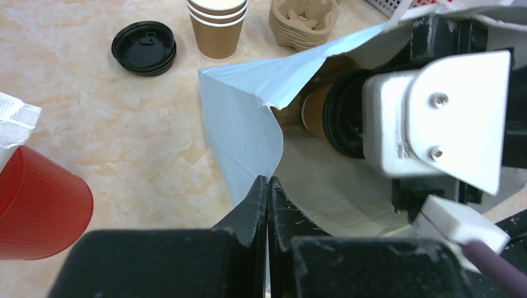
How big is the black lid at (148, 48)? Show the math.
True span: about 9.4 cm
Opposite edges: (112, 48), (176, 48)
Span in the image = 176 - 112 = 64 px
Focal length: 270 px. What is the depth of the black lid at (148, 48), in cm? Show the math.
Depth = focal length * true span / span in the image = 270 * 9.4 / 64 = 39.7 cm
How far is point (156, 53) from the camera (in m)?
0.415
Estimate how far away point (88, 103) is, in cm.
38.5
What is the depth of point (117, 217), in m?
0.335
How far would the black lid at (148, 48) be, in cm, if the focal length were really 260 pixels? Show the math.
Depth = focal length * true span / span in the image = 260 * 9.4 / 64 = 38.2 cm
